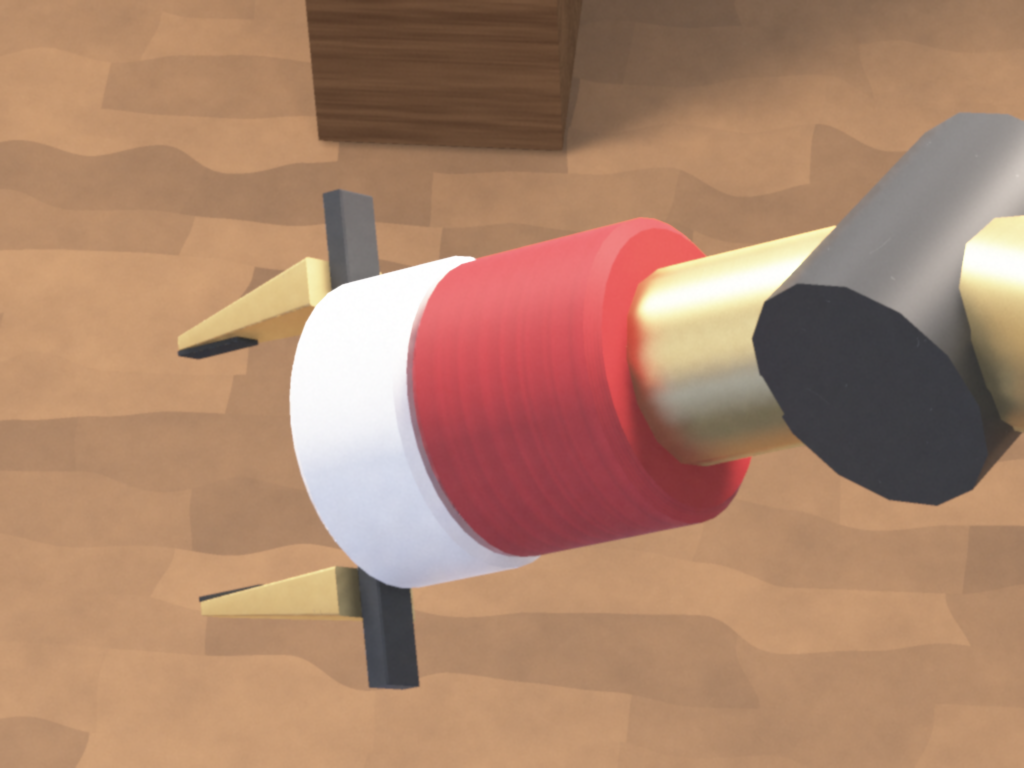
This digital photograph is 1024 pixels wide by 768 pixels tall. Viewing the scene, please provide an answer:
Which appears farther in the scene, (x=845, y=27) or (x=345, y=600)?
(x=845, y=27)

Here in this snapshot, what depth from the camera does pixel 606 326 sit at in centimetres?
90.7

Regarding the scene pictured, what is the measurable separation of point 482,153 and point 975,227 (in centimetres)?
182.3

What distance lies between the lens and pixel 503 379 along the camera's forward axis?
915 mm

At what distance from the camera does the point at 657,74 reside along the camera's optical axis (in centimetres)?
273.1

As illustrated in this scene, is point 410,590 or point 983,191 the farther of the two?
point 410,590

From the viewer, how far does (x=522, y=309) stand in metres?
0.918

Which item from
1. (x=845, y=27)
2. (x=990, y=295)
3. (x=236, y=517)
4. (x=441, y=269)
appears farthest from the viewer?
(x=845, y=27)

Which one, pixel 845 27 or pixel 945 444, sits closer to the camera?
pixel 945 444

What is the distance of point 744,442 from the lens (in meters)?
0.911

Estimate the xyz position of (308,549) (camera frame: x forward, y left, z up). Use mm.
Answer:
(2446, 123, -100)

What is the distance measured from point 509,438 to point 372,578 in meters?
0.069

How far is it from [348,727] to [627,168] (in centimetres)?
49.7

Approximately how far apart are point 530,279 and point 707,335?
0.047 metres

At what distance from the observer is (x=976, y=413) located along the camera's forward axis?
33.70 inches

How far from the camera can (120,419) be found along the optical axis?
252.7cm

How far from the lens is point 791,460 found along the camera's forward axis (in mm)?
2482

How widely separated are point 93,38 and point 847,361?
6.407 feet

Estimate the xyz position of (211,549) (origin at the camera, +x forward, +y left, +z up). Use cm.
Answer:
(244.9, 18.2, -10.0)

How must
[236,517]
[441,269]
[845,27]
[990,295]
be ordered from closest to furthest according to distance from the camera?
[990,295] < [441,269] < [236,517] < [845,27]

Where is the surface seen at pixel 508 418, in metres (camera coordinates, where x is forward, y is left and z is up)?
(0.915, 0.001, -0.008)

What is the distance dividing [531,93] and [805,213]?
0.195 meters

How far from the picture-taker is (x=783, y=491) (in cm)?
246.5
